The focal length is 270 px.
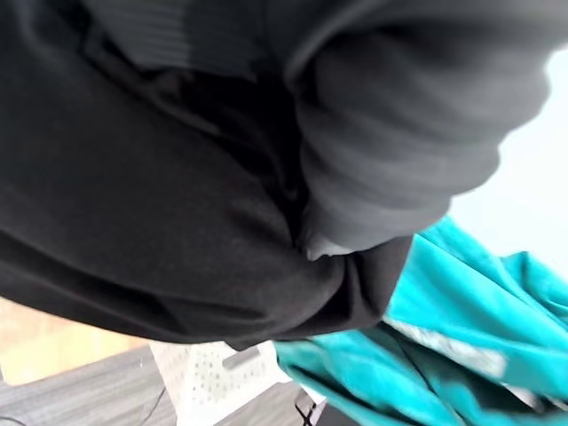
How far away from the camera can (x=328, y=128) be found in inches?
2.38

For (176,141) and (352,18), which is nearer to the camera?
(352,18)

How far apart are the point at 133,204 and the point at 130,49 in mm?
38

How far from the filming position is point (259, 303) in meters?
0.08

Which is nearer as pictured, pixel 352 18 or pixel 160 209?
pixel 352 18

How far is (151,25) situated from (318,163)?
5.0cm

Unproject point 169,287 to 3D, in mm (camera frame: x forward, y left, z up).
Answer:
(76, 35, -19)

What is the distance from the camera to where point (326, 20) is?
4.9cm

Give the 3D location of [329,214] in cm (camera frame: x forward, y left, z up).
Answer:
(7.1, -1.0, 0.2)

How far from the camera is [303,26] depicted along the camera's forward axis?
5.2 cm

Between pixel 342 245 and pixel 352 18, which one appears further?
pixel 342 245

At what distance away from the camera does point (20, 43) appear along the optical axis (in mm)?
60

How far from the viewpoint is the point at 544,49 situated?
4.5 centimetres

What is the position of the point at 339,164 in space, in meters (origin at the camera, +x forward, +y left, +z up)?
(0.063, -0.011, 0.013)

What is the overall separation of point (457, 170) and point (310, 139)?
0.113ft

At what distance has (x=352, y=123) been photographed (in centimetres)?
5.7

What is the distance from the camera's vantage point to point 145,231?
73 mm

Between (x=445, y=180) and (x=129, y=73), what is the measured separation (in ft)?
0.27

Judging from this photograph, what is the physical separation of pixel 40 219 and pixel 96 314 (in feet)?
0.12

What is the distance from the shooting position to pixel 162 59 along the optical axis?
6.8 centimetres
